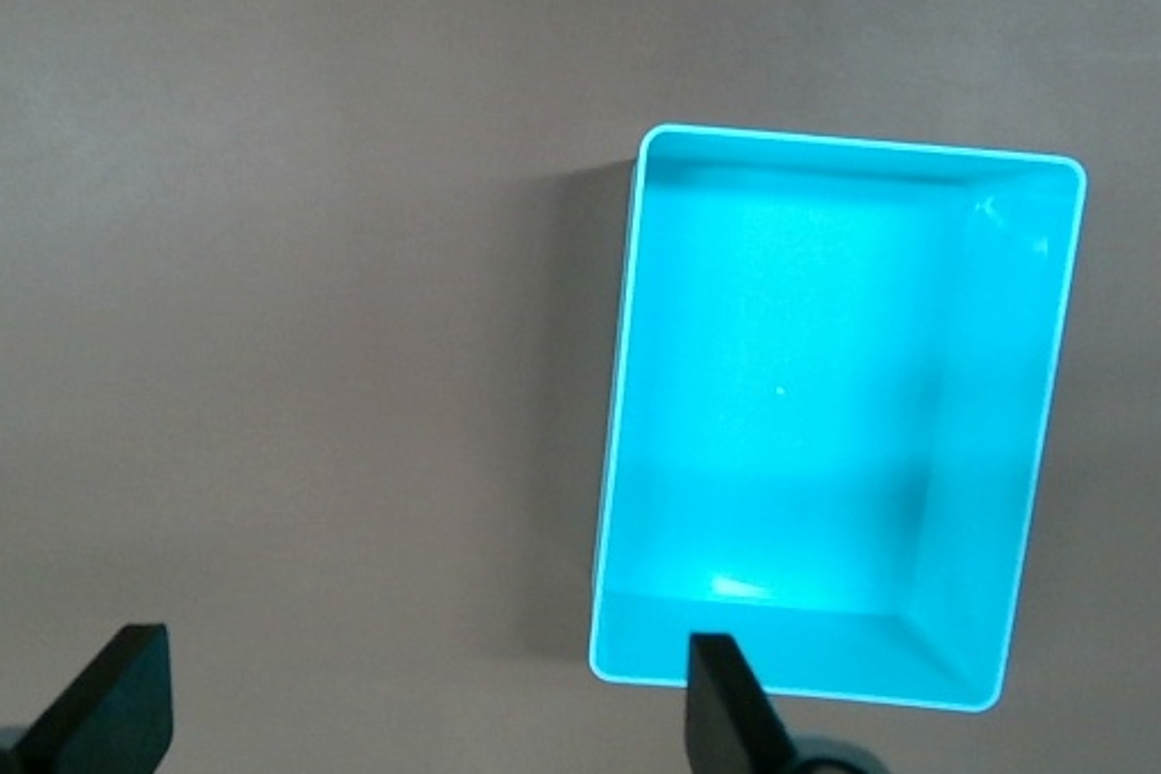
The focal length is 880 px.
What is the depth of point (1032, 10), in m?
0.551
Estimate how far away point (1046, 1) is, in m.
0.550
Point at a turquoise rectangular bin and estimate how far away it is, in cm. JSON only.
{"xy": [845, 306], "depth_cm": 57.7}
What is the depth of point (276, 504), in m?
0.609
